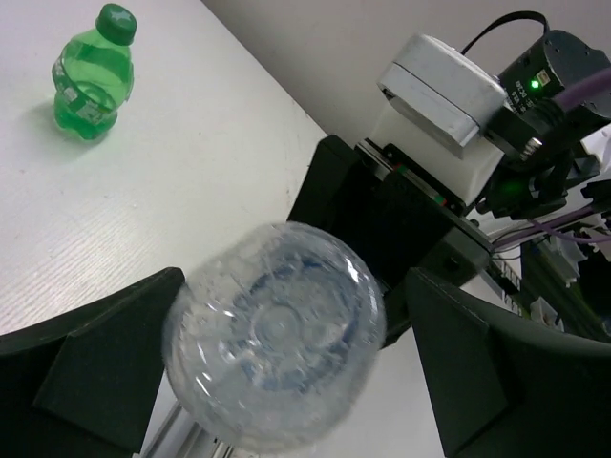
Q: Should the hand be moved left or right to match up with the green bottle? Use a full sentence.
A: To line up with the green bottle, the gripper must shift left.
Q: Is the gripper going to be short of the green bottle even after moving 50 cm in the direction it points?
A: Nope.
